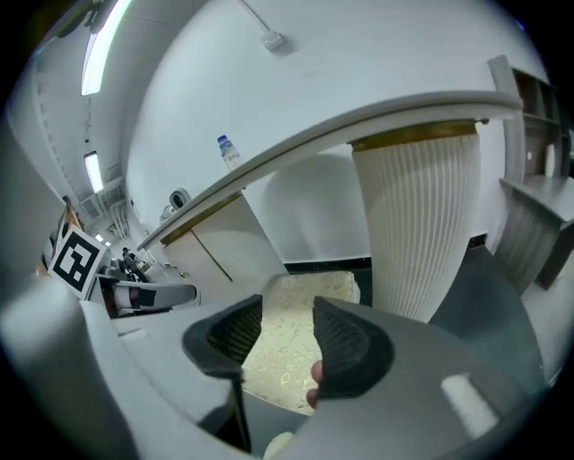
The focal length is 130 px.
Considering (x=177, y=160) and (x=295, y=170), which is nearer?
(x=295, y=170)

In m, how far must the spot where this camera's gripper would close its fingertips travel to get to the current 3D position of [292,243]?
0.763

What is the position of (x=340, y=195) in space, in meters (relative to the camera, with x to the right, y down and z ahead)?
(0.249, -0.153, 0.605)

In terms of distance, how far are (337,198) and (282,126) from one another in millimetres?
439

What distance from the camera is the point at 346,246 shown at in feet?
2.417

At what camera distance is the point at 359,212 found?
61.2 cm

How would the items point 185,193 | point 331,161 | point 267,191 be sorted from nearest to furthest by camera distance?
point 185,193, point 331,161, point 267,191

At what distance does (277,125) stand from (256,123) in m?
0.119

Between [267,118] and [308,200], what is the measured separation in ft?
1.544

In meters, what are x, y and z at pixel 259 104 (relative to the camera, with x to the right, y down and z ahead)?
(-0.139, -0.616, 0.533)

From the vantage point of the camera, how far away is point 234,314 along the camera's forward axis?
7.0 centimetres

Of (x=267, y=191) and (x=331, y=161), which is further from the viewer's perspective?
(x=267, y=191)

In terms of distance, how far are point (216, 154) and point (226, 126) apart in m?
0.203

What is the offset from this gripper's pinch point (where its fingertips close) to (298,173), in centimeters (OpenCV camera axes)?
(5.9, -31.4, 52.3)

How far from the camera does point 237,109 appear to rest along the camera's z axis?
574mm

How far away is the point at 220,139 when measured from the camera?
1.512 feet

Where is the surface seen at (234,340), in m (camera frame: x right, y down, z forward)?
(-0.032, 0.069, 0.066)

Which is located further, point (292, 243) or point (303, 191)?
point (292, 243)

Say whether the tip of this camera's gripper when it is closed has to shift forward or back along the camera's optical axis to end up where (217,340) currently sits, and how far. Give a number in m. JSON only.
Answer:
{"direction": "back", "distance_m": 0.053}

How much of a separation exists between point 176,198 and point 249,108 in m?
0.593

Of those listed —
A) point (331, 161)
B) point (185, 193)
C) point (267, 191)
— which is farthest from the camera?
point (267, 191)

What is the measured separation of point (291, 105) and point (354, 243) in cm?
76.5

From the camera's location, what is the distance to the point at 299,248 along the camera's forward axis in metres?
0.874

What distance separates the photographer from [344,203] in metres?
0.618

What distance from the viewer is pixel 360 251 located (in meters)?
0.718

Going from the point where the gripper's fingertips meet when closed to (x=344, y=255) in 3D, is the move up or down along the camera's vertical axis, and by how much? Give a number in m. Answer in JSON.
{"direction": "down", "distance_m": 0.114}

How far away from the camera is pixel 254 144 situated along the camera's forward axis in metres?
0.661
